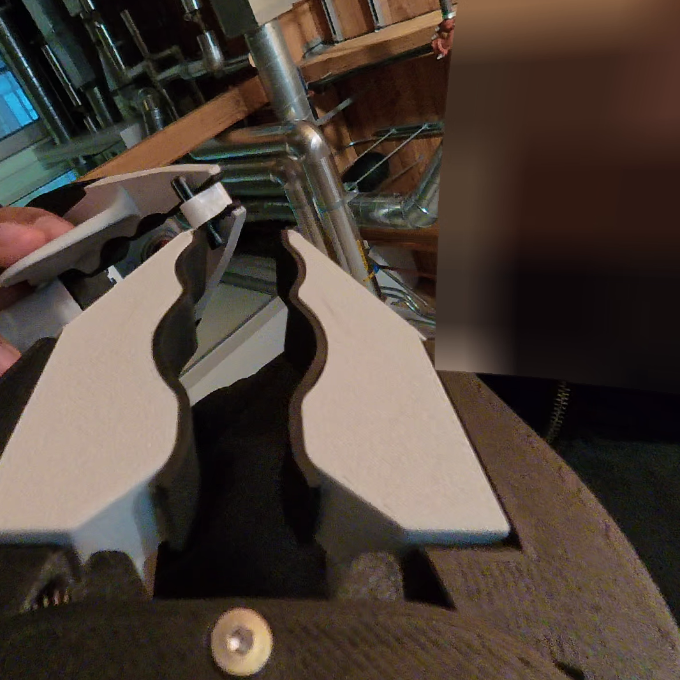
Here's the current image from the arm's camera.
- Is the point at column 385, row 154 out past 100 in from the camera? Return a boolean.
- true
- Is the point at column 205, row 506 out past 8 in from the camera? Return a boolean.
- true
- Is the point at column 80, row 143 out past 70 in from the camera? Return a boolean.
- true
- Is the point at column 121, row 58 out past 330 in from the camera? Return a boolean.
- false
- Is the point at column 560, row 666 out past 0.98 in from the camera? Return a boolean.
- true
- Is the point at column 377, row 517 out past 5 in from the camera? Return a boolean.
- false
